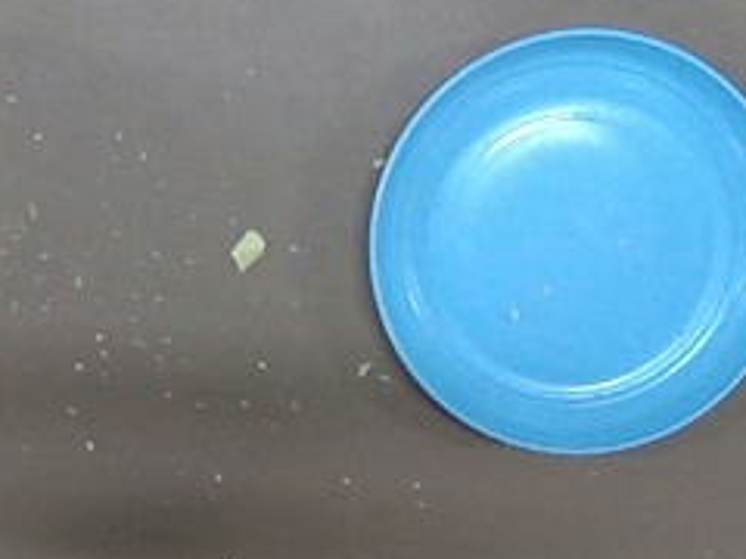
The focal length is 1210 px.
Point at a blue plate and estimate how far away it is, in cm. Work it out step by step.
Location: (585, 203)
Edges: (582, 32), (582, 451)
Apparent span = 451 − 32 = 419 px
True span ≈ 19.8 cm
Depth = focal length × true span ÷ apparent span = 1210 × 19.8 ÷ 419 = 57.2 cm
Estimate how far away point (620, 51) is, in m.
0.557
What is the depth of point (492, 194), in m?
0.571
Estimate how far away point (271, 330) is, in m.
0.587
